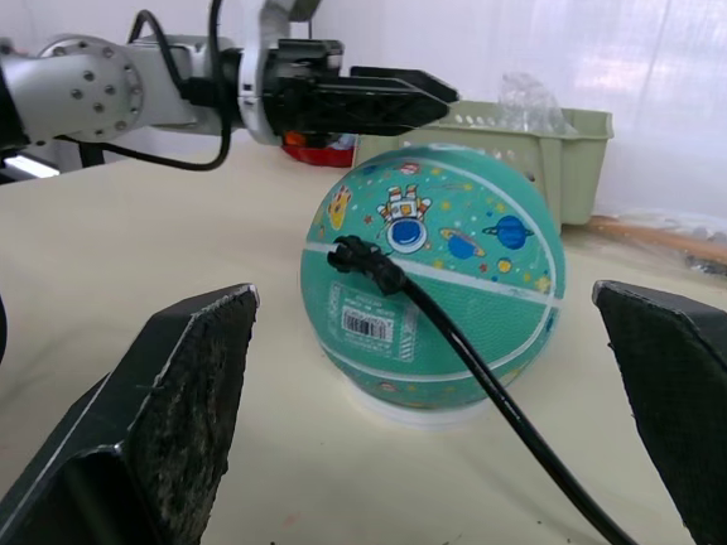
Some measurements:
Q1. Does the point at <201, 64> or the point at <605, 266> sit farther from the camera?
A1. The point at <605, 266>

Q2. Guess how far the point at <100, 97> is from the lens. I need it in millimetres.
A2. About 294 millimeters

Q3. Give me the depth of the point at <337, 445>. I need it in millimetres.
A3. About 293 millimeters

